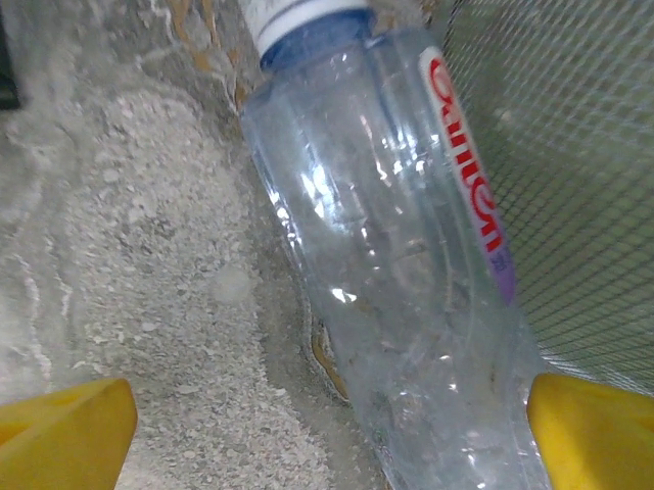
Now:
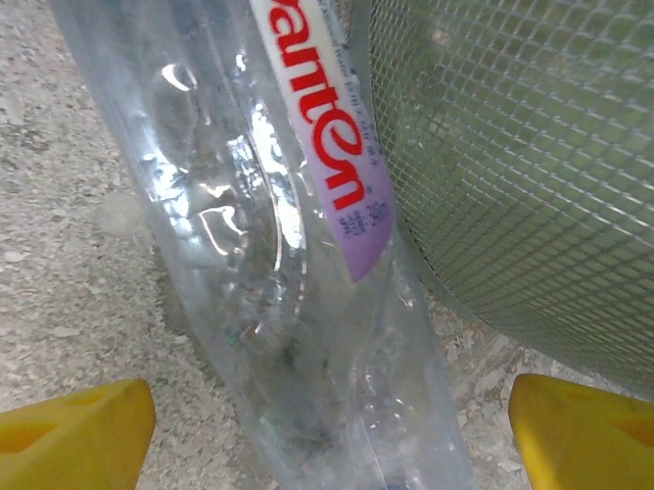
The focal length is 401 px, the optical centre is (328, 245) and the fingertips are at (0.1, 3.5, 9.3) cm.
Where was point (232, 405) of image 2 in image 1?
[324, 451]
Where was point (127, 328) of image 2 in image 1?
[236, 384]
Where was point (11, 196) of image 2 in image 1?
[147, 276]
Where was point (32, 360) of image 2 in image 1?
[162, 415]
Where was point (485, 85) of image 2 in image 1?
[553, 144]
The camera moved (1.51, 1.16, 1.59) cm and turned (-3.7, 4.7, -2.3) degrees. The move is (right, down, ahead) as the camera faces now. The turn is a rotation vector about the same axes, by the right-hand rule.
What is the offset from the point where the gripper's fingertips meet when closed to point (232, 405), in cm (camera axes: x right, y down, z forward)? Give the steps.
Match in image 1: (324, 451)
Lens distortion: small
Corrected for the turn = (324, 451) rotated by (3.7, -4.7, 2.3) degrees = (284, 419)
Disparity in x = 284 - 232 = 52 px
Pixels from centre = 284 - 328 = -44 px
Depth = (focal length × move right - pixels from centre × move ahead) / disparity = (401 × 1.51 - (-44) × 1.59) / 52 = (605.51 - (-69.96)) / 52 = 675.47 / 52 = 13.0 cm
Right of the camera = (x - centre x) × depth / focal length = (232 - 328) × 13.0 / 401 = -3.1 cm
Down from the camera = (y - centre y) × depth / focal length = (405 - 245) × 13.0 / 401 = 5.2 cm
From the fingertips = (right, down, depth) - fingertips = (-3.1, 5.2, 13.0) - (0.1, 3.5, 9.3) = (-3.2, 1.7, 3.7) cm
Between the fingers? no
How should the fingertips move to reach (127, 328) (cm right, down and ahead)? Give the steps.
Match in image 1: (236, 384)
Lens distortion: small
Corrected for the turn = (236, 384) rotated by (3.7, -4.7, 2.3) degrees = (198, 354)
Disparity in x = 198 - 127 = 71 px
Pixels from centre = 198 - 328 = -130 px
Depth = (focal length × move right - pixels from centre × move ahead) / disparity = (401 × 1.51 - (-130) × 1.59) / 71 = (605.51 - (-206.7)) / 71 = 812.21 / 71 = 11.4 cm
Right of the camera = (x - centre x) × depth / focal length = (127 - 328) × 11.4 / 401 = -5.7 cm
Down from the camera = (y - centre y) × depth / focal length = (328 - 245) × 11.4 / 401 = 2.4 cm
From the fingertips = (right, down, depth) - fingertips = (-5.7, 2.4, 11.4) - (0.1, 3.5, 9.3) = (-5.8, -1.1, 2.1) cm
Between the fingers? no
